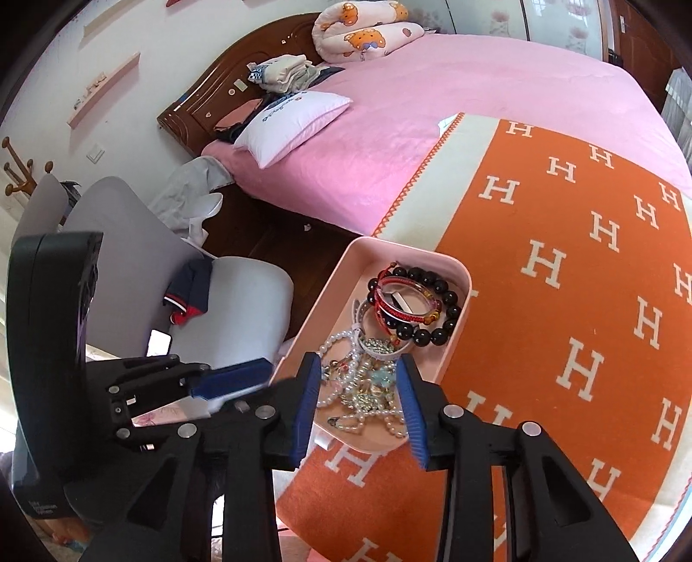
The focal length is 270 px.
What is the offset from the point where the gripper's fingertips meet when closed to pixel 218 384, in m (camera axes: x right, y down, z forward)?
(-0.089, 0.020, 0.018)

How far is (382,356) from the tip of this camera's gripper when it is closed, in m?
0.110

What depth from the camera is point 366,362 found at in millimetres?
249

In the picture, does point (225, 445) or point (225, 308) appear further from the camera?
point (225, 308)

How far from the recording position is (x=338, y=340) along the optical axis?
0.278 meters

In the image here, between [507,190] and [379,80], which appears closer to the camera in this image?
[507,190]

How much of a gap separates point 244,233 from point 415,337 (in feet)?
4.376

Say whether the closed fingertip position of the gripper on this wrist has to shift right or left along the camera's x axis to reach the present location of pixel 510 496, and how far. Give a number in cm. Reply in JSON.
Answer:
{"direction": "right", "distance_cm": 4.4}

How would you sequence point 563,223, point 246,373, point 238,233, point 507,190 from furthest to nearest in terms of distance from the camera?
point 238,233 > point 507,190 > point 563,223 > point 246,373

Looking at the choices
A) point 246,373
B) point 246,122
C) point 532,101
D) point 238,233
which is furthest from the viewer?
point 238,233

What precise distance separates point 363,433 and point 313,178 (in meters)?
0.717

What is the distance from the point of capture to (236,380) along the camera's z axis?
0.159 metres

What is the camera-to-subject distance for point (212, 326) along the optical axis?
0.654 meters

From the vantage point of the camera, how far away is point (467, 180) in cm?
31.2

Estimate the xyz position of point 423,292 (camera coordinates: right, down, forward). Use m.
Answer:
(0.065, -0.004, 0.258)

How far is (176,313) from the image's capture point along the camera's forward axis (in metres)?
0.692

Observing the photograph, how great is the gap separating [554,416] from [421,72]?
48.41 inches

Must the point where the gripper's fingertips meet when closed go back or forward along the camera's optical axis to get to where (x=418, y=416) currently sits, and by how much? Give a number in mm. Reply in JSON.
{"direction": "back", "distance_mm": 50}

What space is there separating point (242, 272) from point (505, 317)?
65.1 centimetres

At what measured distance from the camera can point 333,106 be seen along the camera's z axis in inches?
29.18

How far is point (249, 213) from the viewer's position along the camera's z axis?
129.0 centimetres

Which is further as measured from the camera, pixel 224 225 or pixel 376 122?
pixel 224 225

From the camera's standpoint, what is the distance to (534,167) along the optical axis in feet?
0.929

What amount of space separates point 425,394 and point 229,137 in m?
1.440

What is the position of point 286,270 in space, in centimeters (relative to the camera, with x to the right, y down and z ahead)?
(-35.4, -13.0, 131.5)

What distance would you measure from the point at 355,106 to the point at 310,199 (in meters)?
0.402

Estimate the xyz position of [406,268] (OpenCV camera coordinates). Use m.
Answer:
(0.052, -0.029, 0.277)
